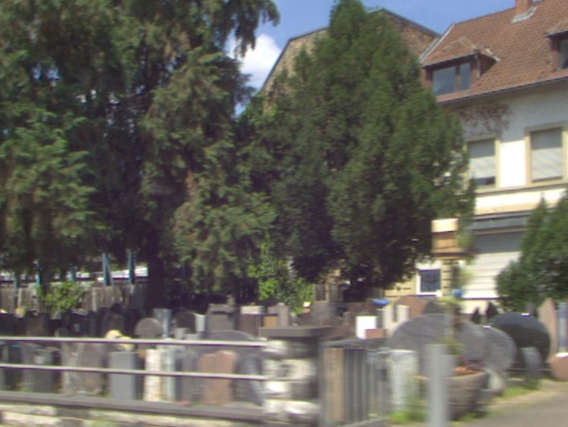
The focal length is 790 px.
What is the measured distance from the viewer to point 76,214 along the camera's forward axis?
41.9ft

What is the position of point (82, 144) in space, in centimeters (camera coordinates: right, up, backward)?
(-388, 125, -1510)

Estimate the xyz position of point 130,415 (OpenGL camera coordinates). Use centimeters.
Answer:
(-141, -176, -696)

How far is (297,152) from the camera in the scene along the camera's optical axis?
19.0 m

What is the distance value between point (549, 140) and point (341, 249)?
36.1 ft

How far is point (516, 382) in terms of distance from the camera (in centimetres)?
1145

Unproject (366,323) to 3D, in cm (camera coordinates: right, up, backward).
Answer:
(149, -192, -1438)

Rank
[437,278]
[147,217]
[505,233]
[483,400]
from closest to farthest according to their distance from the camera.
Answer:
[483,400]
[147,217]
[505,233]
[437,278]

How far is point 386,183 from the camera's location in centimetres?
1728

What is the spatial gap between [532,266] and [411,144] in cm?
399

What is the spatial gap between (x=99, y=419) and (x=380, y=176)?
1206 centimetres

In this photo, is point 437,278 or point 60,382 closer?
point 60,382

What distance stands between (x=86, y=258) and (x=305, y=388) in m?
9.05

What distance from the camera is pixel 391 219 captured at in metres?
18.1

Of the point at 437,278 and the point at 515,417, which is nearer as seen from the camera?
the point at 515,417

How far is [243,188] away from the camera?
702 inches

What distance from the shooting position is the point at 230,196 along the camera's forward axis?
59.2 feet

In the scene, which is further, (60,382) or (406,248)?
(406,248)

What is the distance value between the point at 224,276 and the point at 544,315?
6.53 m

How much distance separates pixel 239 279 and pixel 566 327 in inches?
294

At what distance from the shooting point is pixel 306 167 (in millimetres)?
17776

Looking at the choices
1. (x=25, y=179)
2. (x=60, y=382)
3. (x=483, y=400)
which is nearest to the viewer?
(x=60, y=382)

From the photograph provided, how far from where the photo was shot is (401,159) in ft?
55.6
